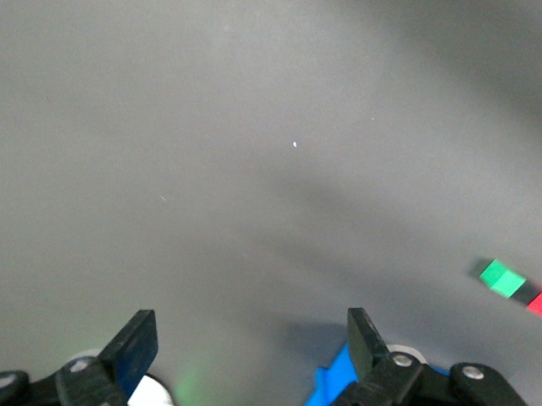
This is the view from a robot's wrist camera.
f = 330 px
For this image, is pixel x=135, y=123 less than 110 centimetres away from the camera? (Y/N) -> Y
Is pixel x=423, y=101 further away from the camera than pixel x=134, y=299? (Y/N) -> N
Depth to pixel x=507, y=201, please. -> 48.3 centimetres
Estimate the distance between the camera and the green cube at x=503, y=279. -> 50.5 centimetres
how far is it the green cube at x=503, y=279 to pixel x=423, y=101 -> 30.6 centimetres
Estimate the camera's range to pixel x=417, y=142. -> 46.2 centimetres
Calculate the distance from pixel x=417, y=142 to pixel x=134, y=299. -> 54.0 centimetres
